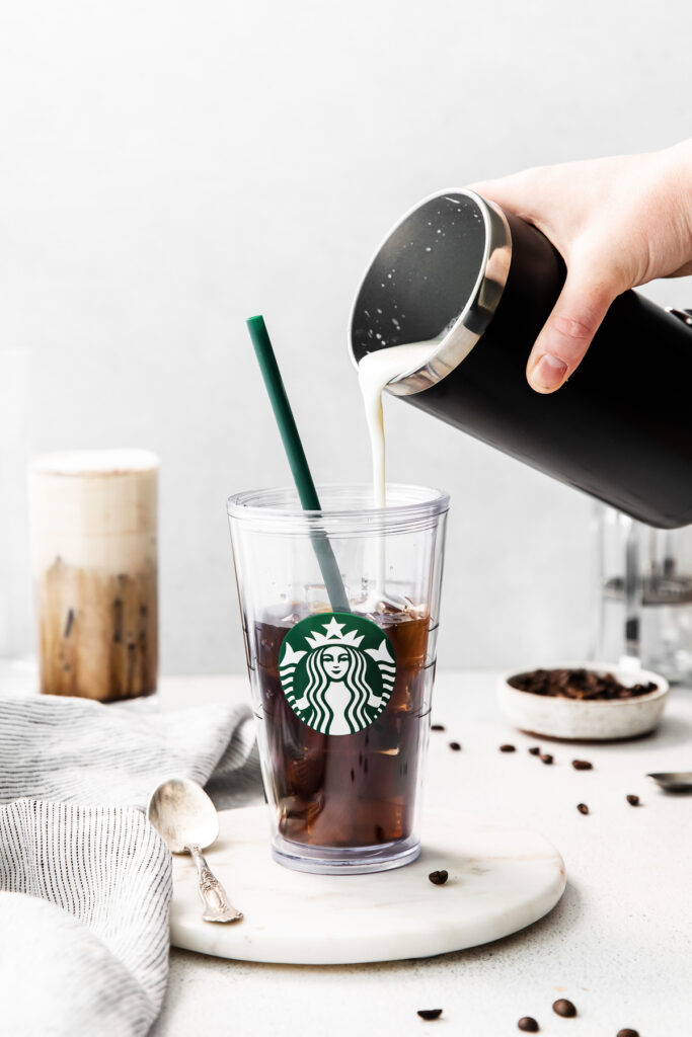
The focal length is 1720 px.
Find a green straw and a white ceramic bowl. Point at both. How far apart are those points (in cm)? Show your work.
Green straw: pixel (297, 460), depth ≈ 72.5 cm
White ceramic bowl: pixel (585, 708), depth ≈ 93.0 cm
Difference across the image ≈ 19.6 cm
Depth difference = 93.0 − 72.5 = 20.5 cm
Total distance = √(difference across the image² + depth difference²) = √(19.6² + 20.5²) = 28.4 cm
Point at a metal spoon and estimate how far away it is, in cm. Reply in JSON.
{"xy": [191, 836], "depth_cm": 75.4}
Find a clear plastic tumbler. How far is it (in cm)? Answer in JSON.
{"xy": [340, 665], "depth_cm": 70.3}
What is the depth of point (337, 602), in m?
0.711
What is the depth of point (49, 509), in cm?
97.5
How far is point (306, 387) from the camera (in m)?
1.109
